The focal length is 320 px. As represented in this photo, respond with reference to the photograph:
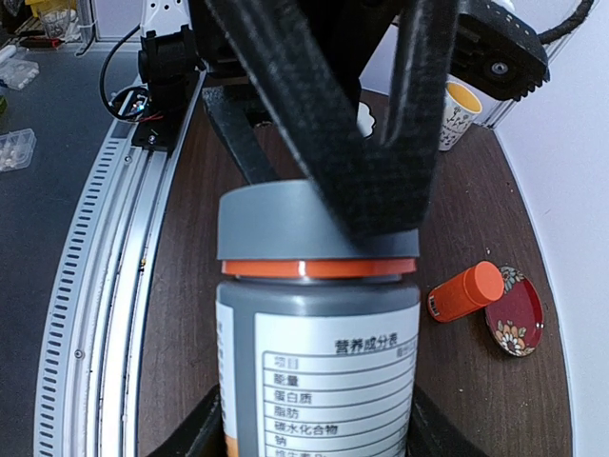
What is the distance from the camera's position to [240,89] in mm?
115

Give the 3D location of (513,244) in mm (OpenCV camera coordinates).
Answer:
(400, 35, 546)

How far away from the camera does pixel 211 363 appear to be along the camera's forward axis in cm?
32.5

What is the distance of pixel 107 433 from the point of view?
251 mm

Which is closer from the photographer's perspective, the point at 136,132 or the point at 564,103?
the point at 136,132

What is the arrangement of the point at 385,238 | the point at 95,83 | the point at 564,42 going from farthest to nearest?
the point at 564,42
the point at 95,83
the point at 385,238

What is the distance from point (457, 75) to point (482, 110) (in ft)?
2.571

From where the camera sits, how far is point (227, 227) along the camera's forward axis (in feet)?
0.227

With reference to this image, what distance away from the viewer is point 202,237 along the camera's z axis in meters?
0.393

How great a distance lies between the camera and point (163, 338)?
32.2 cm

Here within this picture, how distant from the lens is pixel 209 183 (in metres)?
0.433

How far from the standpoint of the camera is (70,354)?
0.907 ft

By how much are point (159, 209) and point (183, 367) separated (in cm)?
20.1

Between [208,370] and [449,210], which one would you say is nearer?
[208,370]

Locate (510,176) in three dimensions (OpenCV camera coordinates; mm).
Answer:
(474, -117, 653)

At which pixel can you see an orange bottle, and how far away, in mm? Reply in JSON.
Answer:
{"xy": [464, 291], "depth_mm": 357}

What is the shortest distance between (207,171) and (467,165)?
511mm

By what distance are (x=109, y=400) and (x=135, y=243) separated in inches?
7.56
